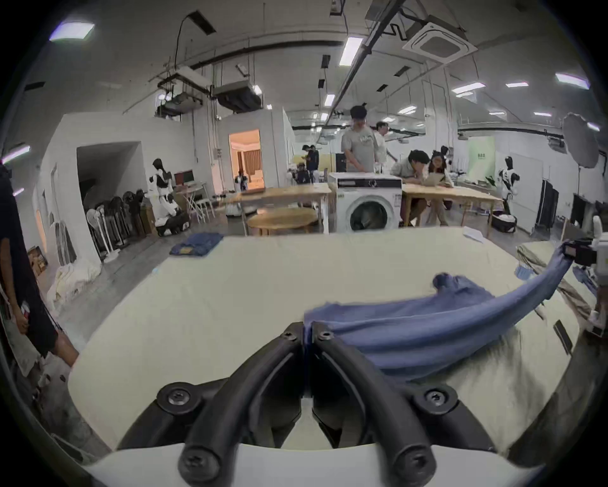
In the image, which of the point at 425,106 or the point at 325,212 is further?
the point at 425,106

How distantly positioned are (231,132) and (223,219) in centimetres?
368.2

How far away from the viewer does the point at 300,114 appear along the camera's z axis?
673.9 cm

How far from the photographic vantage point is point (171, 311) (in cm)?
45.2

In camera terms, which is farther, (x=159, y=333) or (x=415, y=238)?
(x=415, y=238)

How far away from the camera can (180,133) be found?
13.106ft

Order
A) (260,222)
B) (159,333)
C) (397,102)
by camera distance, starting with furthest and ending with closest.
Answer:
(397,102) > (260,222) > (159,333)

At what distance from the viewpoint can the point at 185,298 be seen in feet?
1.694

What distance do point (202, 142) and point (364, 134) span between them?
5.225 meters

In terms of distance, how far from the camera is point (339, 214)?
1451 mm

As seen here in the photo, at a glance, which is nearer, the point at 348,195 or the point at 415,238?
the point at 415,238

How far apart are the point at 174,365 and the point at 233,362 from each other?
0.518ft

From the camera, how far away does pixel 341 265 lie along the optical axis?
69.2 cm

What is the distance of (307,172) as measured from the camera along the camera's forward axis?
2604 millimetres

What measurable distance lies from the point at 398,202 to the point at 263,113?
18.806 ft

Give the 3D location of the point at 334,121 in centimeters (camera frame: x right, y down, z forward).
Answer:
(141.0, -567.8, 705.3)

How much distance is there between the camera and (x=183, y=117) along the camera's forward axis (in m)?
4.054

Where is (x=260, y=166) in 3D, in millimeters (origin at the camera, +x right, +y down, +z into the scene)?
(-1511, -2697, 5767)

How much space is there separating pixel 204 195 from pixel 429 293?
5993 mm

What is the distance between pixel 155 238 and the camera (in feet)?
9.532

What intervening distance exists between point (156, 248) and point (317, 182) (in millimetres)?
2951

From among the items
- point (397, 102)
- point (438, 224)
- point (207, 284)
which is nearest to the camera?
point (207, 284)

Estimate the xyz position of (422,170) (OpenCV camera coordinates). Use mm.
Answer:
(1426, -890, 1761)
